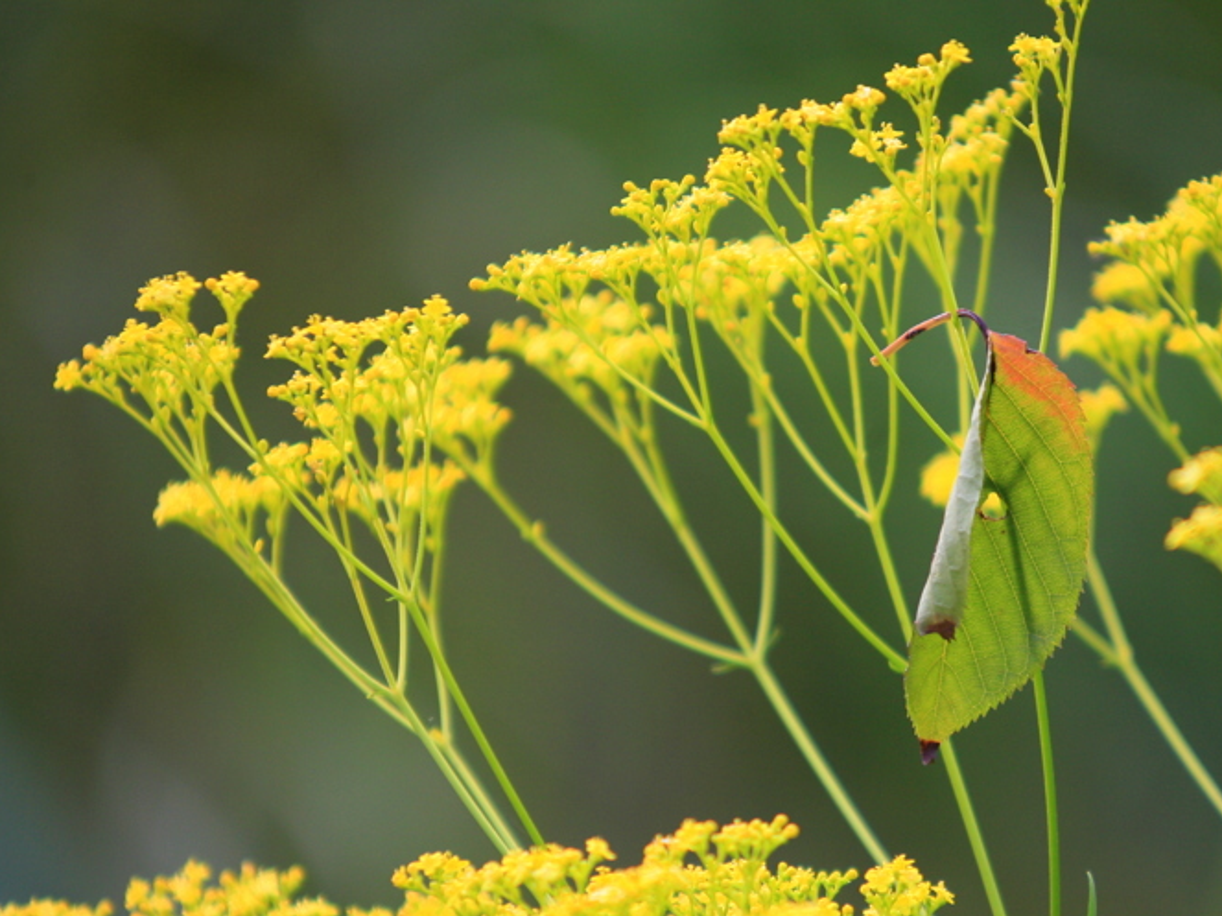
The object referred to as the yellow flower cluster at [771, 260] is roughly 9 cm long.
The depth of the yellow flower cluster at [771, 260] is 25 cm.
